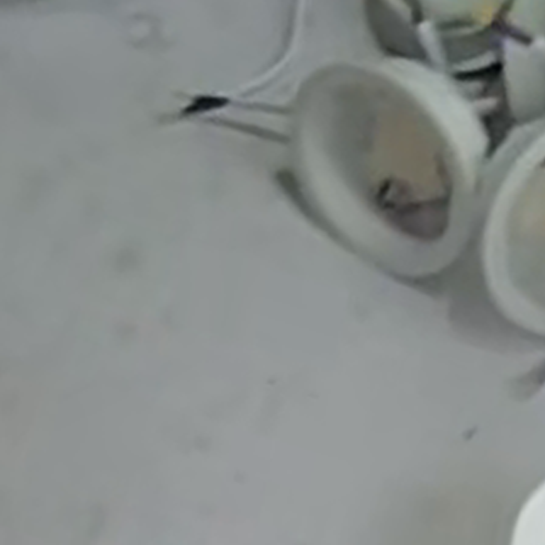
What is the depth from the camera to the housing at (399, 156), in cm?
52.7
